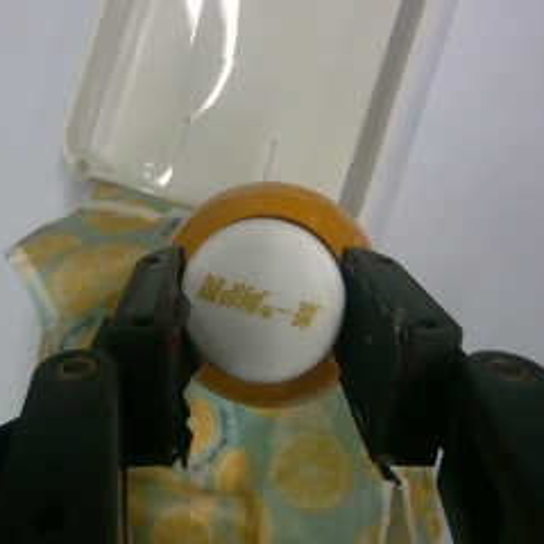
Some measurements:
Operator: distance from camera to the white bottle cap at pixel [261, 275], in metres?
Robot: around 0.093 metres
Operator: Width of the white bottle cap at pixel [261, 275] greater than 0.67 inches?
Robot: yes
